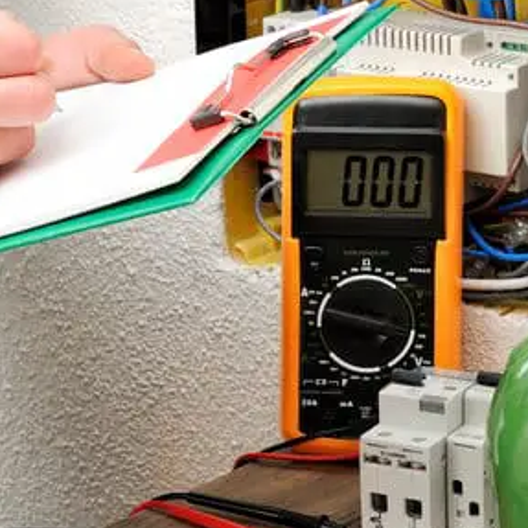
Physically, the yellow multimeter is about 0.19 metres in length.
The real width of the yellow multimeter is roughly 0.09 metres.
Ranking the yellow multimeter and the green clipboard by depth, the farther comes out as the yellow multimeter.
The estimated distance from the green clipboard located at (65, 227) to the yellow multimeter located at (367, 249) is 0.33 metres.
